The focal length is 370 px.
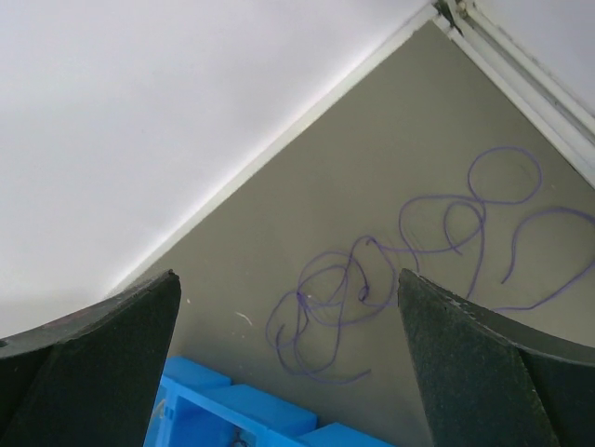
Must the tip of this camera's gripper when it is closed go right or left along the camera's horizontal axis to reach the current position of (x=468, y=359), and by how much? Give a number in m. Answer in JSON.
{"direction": "right", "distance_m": 0.046}

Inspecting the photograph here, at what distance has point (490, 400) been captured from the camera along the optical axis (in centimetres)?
8.0

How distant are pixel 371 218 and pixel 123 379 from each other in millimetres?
386

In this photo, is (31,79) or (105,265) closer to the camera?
(31,79)

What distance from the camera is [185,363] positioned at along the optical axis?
56.6cm

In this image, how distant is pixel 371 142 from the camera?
0.478 meters

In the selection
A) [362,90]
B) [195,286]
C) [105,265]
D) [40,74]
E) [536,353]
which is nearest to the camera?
[536,353]

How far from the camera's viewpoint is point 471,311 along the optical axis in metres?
0.099

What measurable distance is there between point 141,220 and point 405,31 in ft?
1.715

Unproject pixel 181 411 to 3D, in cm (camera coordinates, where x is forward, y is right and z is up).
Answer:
(43.6, -14.0, -22.3)

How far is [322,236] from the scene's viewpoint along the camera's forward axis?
0.493 m

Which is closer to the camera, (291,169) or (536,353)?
(536,353)

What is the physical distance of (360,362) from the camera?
0.424 metres

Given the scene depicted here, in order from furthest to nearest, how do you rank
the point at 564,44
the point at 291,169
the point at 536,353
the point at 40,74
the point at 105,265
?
the point at 105,265
the point at 291,169
the point at 40,74
the point at 564,44
the point at 536,353

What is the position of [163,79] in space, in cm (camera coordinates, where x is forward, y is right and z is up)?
(44.9, -16.7, 18.2)

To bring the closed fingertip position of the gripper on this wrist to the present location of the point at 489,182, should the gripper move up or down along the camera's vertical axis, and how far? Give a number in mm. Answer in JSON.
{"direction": "up", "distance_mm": 66}

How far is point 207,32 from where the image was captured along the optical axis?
1.375 feet

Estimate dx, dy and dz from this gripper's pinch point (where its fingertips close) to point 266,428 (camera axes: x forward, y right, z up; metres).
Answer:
(0.199, -0.026, -0.174)

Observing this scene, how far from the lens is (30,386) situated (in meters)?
0.064

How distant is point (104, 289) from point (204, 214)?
34.0 cm

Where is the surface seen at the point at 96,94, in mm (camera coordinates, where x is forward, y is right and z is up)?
(433, -242, 159)

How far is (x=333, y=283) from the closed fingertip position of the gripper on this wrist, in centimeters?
32.6

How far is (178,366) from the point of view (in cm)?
55.0

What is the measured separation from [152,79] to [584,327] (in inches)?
20.47

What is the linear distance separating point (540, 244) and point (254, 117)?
403 mm

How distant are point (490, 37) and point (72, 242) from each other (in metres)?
0.706

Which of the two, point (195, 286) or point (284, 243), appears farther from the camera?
point (195, 286)
